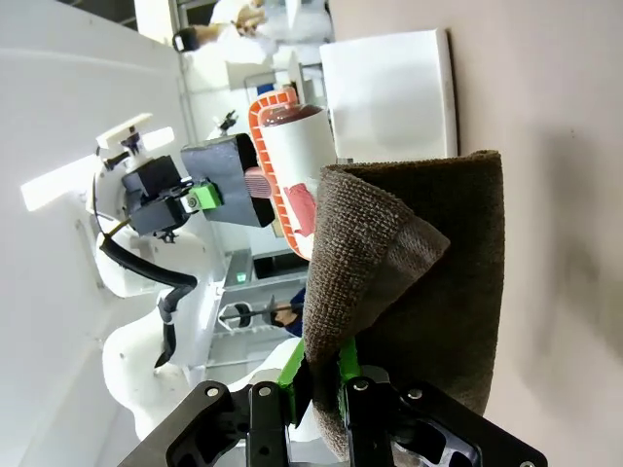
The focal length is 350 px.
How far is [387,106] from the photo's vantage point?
28.0 cm

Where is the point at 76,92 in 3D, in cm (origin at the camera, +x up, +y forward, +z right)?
(118.9, 224.0, -189.1)

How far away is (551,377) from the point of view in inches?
6.87

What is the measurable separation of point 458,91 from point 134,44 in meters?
4.40

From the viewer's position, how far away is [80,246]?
2198 mm

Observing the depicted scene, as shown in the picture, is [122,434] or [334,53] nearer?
[334,53]

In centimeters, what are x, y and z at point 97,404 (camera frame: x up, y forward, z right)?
(-111.5, 193.2, -145.6)

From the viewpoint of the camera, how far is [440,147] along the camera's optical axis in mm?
261

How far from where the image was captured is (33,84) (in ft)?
5.58

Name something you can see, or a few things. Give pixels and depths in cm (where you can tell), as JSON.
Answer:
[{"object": "table", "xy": [565, 195], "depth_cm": 14.9}, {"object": "cloth", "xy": [438, 264]}]

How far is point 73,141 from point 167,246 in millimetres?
2488

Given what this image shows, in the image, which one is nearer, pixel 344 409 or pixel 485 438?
pixel 485 438

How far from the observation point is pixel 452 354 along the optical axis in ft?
0.45

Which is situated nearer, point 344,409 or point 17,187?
point 344,409

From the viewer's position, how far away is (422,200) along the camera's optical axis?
12.6 cm

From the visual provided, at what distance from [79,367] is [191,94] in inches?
178.28

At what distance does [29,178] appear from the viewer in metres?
1.71

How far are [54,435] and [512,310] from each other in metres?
2.30
